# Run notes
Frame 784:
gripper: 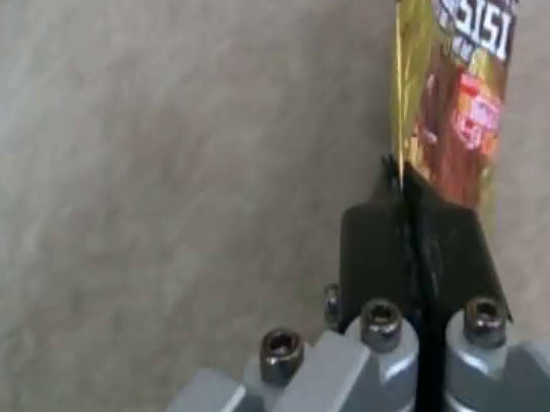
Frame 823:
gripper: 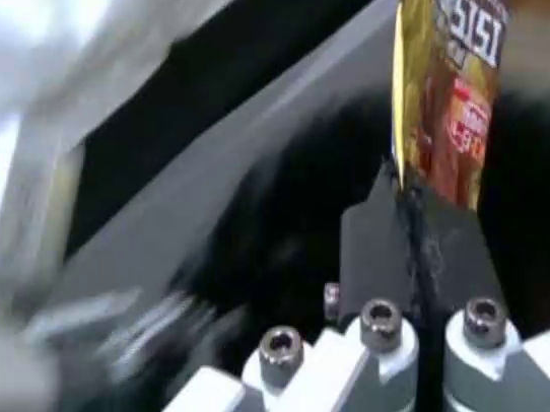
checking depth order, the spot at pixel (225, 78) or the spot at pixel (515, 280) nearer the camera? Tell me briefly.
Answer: The spot at pixel (515, 280), I think.
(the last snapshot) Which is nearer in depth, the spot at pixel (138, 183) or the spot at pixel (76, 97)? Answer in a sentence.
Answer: That would be the spot at pixel (76, 97).
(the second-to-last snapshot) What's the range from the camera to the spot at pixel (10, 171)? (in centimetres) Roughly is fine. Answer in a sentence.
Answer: It's roughly 19 cm from the lens.
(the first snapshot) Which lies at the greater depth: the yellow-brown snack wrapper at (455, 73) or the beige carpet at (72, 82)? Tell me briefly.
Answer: Looks like the beige carpet.
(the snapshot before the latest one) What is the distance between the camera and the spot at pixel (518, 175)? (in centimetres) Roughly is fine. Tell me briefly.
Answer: Maybe 21 cm.
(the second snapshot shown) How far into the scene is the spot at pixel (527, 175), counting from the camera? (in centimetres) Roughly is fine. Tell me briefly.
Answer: Somewhere near 71 cm.
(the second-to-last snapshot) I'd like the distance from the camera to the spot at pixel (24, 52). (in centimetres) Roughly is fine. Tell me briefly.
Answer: Roughly 21 cm from the viewpoint.
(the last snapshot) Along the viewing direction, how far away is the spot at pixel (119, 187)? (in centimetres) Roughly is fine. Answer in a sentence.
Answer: The depth is 67 cm.
